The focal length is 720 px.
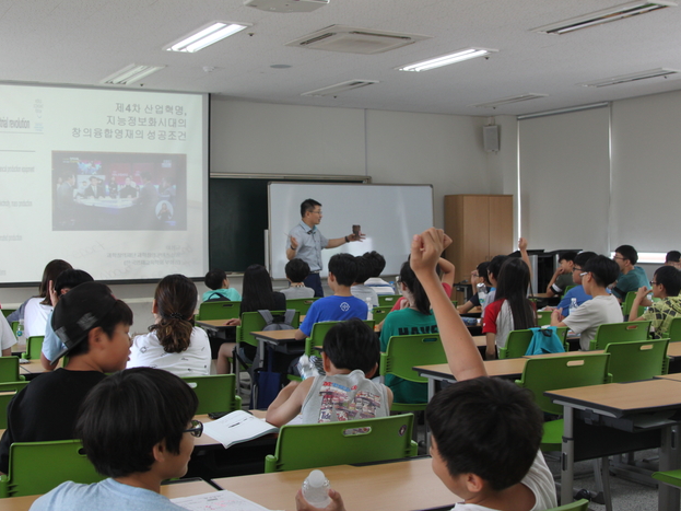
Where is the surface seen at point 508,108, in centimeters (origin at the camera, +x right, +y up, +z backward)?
(249, 217, -1071)

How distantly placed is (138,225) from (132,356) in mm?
5595

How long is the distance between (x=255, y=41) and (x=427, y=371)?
4.10 m

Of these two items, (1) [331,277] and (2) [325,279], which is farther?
(2) [325,279]

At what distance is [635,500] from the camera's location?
3.61 meters

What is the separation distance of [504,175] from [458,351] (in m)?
10.0

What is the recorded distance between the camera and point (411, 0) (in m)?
5.42

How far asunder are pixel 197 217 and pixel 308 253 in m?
1.46

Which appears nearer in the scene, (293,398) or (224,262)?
(293,398)

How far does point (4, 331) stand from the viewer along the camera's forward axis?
12.9 feet

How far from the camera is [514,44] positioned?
6.79 meters

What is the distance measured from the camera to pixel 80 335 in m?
2.03

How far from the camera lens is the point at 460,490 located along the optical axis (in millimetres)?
1381

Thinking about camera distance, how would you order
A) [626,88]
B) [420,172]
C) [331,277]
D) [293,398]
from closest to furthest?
[293,398] < [331,277] < [626,88] < [420,172]

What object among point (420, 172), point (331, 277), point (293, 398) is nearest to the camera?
point (293, 398)

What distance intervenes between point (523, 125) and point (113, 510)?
35.7 feet

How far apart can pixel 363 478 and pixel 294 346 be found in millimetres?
3021

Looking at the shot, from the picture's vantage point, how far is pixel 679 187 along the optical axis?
9.24 meters

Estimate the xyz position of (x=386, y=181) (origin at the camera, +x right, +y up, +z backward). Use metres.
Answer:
(0.68, 1.10, -10.72)

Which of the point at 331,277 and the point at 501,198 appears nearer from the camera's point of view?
the point at 331,277

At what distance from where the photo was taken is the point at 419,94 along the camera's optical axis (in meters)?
9.46

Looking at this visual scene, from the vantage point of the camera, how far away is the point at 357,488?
75.2 inches

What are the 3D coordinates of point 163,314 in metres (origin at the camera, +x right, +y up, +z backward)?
(-0.86, -0.29, -3.52)
